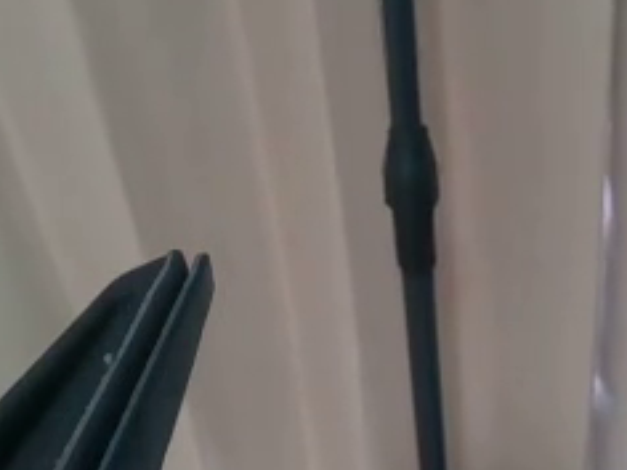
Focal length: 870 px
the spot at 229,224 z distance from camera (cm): 81.2
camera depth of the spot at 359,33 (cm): 68.4
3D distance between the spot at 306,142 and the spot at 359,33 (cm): 10.3
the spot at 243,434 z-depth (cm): 93.9
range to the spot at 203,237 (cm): 80.9
